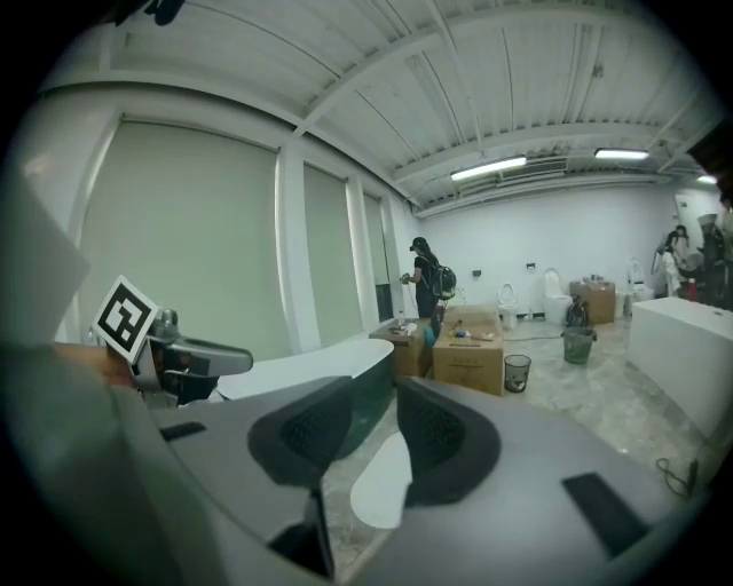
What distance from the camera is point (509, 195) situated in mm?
2819

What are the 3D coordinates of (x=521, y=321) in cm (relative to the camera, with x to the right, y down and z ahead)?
(292.3, 57.7, 277.9)

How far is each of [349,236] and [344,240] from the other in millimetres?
134

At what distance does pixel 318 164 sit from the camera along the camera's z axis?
5.793 feet

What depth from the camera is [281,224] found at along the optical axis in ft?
4.51

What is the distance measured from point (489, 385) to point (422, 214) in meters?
3.60

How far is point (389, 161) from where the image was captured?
2344 mm

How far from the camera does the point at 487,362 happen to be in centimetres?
113.7

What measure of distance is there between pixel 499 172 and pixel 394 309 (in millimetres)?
3263

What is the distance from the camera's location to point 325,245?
6.159 ft

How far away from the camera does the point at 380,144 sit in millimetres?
1946

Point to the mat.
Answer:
(384, 486)

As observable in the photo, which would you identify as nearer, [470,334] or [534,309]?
[470,334]

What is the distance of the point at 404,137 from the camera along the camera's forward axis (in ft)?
6.06

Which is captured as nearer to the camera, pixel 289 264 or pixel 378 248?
pixel 289 264

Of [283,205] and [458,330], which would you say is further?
[458,330]

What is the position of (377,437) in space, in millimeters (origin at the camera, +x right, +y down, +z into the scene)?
(27, 1006, 983)

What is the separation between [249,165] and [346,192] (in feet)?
4.29
